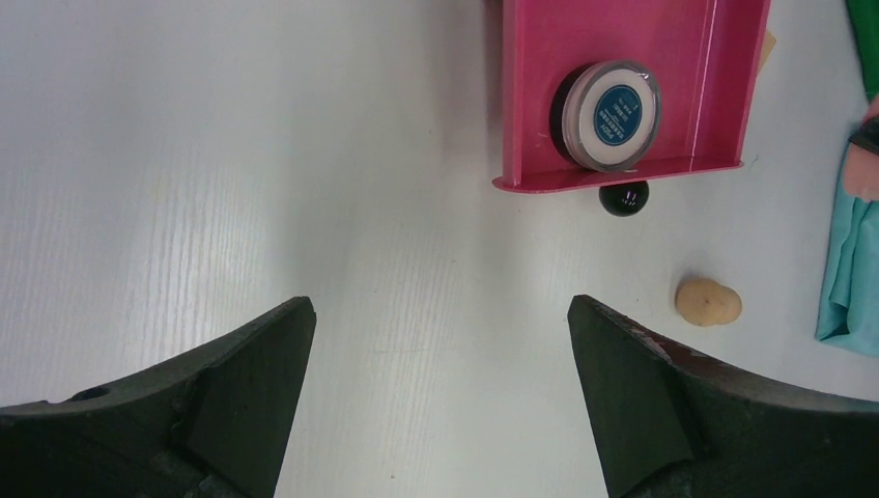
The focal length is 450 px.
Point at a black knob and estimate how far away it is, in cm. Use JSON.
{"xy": [624, 197], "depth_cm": 27.8}
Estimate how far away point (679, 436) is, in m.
0.081
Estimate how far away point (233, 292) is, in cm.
26.0
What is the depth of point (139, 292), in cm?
24.5
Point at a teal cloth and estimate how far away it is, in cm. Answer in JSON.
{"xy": [850, 291], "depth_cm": 42.5}
